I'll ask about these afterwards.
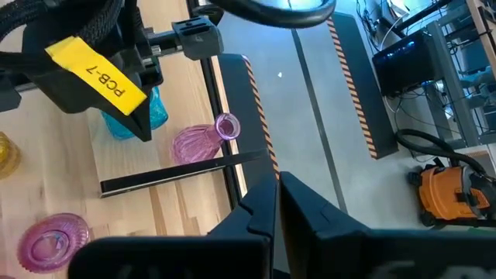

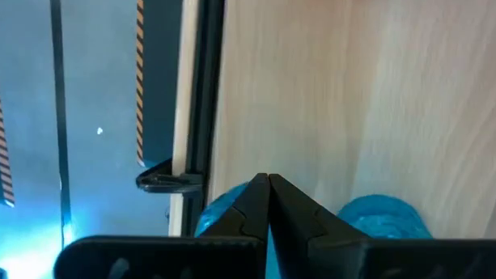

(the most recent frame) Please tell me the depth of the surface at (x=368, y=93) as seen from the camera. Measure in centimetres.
18 cm.
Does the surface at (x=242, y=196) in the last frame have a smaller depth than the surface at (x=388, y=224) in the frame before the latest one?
Yes.
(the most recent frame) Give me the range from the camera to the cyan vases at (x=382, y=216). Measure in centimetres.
17 cm.
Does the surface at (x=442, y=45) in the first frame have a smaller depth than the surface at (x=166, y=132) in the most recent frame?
No.
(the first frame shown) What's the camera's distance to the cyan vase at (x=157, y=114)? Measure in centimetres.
32 cm.
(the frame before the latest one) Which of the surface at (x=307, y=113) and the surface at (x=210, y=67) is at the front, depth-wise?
The surface at (x=210, y=67).
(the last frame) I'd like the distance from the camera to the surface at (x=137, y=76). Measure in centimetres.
128 cm.
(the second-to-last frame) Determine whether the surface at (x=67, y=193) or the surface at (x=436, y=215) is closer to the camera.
The surface at (x=67, y=193).
